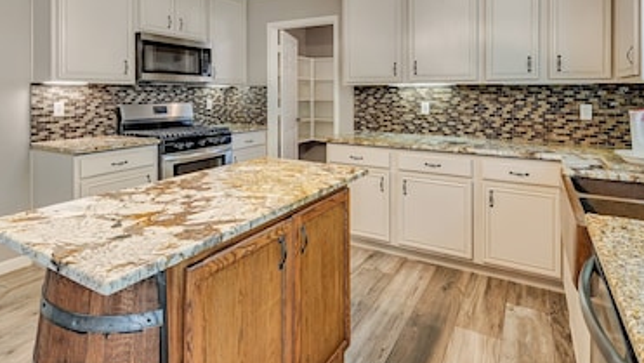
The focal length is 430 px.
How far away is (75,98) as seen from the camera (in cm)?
348

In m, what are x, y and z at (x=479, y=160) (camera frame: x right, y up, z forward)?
(1.10, 0.15, 2.91)

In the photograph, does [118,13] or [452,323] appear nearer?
[452,323]

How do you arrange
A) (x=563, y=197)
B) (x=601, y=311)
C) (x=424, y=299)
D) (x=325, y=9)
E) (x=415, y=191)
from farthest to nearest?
(x=325, y=9)
(x=415, y=191)
(x=424, y=299)
(x=563, y=197)
(x=601, y=311)

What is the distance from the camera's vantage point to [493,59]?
3.11 meters

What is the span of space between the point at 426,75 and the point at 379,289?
172 cm

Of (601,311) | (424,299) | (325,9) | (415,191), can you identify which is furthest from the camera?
(325,9)

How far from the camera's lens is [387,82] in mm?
3591

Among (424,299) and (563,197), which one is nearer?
(563,197)

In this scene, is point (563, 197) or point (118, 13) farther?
point (118, 13)

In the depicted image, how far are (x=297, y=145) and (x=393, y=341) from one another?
10.9ft

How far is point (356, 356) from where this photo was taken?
213 cm

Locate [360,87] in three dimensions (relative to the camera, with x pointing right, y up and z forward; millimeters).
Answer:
(380, 904, 4047)

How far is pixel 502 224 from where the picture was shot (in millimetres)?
2865

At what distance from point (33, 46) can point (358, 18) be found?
2528mm

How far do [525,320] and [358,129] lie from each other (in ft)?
7.43

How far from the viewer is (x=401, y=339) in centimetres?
227

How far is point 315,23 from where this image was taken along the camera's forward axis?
4.32 metres

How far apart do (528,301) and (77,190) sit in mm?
3087

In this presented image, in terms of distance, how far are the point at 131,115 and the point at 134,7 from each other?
0.91 metres

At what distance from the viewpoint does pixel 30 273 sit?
3.16m

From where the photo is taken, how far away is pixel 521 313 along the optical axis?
2.50 metres

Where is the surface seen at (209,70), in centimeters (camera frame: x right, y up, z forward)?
(-109, 110, 417)
